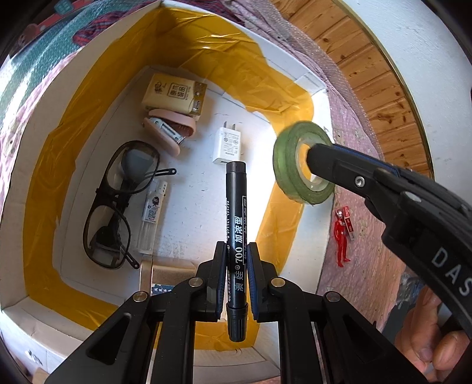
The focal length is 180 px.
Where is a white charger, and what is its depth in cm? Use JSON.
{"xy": [227, 151], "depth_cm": 21.4}
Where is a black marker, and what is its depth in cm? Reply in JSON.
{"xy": [236, 307], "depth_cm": 10.7}
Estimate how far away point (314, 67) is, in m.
0.380
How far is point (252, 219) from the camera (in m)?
0.241
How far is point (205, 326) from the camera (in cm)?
16.6
